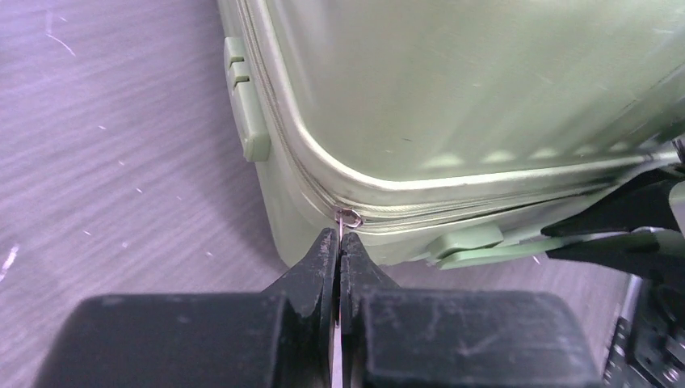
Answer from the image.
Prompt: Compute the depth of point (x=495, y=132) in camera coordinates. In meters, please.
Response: 0.133 m

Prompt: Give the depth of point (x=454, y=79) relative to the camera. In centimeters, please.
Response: 10.6 cm

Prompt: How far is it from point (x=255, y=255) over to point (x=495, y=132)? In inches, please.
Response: 7.4 in

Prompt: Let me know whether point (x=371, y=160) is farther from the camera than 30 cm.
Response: No

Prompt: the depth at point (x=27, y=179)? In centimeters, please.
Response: 23.4 cm

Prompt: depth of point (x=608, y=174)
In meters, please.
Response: 0.189 m

